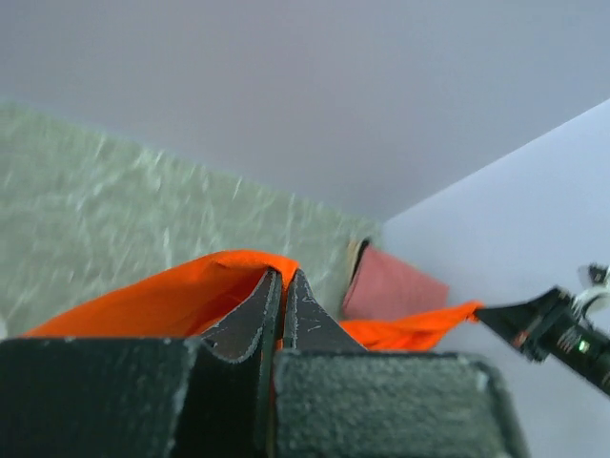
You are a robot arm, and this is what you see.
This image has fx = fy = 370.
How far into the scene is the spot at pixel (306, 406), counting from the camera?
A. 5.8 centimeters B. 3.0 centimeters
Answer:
B. 3.0 centimeters
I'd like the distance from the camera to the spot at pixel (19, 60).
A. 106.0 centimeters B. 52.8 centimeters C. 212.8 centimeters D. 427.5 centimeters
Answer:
B. 52.8 centimeters
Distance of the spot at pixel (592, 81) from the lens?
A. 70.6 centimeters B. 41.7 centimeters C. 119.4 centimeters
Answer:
A. 70.6 centimeters
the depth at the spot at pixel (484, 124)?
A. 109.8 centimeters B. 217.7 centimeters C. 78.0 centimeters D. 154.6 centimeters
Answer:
C. 78.0 centimeters
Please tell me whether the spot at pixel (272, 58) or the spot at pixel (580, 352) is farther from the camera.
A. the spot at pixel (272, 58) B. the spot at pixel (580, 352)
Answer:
A. the spot at pixel (272, 58)
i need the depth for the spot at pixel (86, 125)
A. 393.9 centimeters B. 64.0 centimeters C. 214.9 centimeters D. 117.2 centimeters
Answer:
B. 64.0 centimeters
